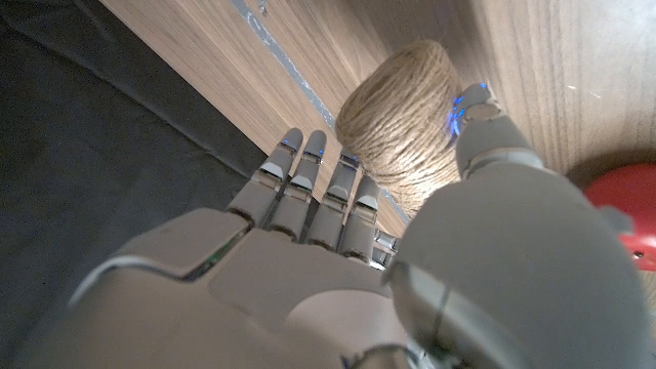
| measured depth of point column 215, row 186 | 0.461 metres |
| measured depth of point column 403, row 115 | 0.107 metres |
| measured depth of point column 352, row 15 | 0.200 metres |
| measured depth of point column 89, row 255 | 0.351 metres |
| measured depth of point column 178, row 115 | 0.419 metres |
